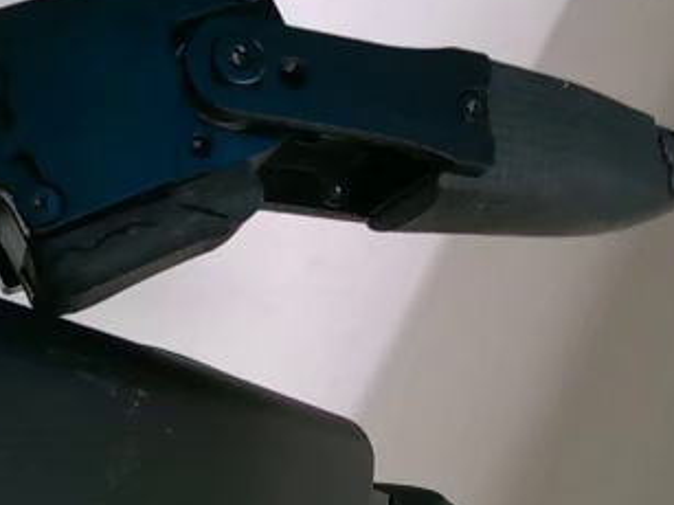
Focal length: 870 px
Query: What's the z-distance of point <374, 380> from the camera? Give it in cm. Tell me briefly.
Result: Point <374, 380> sits about 71.4 centimetres away.
Query: depth from camera for point <528, 348>
Give it in cm. Tell me briefly.
Result: Its depth is about 96.4 centimetres.
Query: Out of point <339, 341> and point <534, 468>, which one is the farther away? Tell me briefly.
Result: Looks like point <534, 468>.
